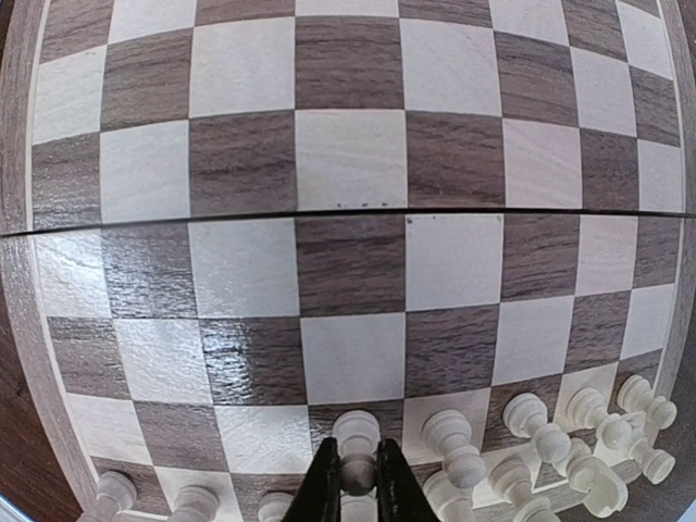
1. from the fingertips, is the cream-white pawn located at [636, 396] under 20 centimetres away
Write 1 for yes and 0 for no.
1
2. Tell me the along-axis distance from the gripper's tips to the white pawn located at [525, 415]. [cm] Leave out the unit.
1.5
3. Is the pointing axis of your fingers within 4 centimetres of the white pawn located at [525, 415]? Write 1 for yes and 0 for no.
0
